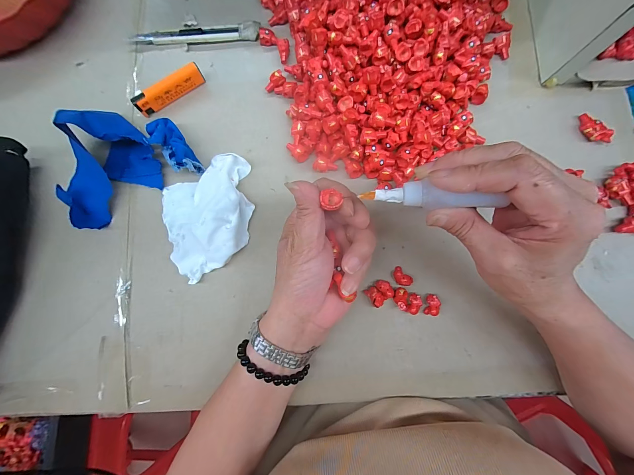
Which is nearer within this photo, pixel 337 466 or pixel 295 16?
pixel 337 466

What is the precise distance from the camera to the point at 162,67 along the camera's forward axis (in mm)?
325

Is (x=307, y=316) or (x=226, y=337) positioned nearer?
(x=307, y=316)

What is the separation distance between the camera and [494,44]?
12.06 inches

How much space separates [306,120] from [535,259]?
23.7cm

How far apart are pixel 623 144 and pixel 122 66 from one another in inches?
22.69

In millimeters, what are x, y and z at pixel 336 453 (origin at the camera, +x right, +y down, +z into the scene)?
(16, 174, 217)

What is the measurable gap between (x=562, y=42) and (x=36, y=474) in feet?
3.028

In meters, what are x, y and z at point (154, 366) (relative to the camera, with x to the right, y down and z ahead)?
(-0.169, 0.134, 0.281)

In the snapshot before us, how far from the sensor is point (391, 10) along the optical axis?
0.278 meters

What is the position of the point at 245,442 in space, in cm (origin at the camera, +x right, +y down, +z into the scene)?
(-6.2, 17.9, 23.5)

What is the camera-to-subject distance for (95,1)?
34.8 cm

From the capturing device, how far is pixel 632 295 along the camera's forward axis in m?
0.270

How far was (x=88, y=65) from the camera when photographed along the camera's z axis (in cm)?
32.9

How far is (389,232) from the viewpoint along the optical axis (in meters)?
0.284

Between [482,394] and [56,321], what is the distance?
0.451 m

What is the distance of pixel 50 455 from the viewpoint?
16.84 inches

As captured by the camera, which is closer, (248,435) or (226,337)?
(248,435)

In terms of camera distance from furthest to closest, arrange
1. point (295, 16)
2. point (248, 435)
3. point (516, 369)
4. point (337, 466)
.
point (295, 16) > point (516, 369) > point (248, 435) > point (337, 466)

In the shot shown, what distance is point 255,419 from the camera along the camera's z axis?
0.765 feet

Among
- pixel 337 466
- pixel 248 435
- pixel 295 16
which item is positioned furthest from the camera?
pixel 295 16

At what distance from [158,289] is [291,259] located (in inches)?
6.67

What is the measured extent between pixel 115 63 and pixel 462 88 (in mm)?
404
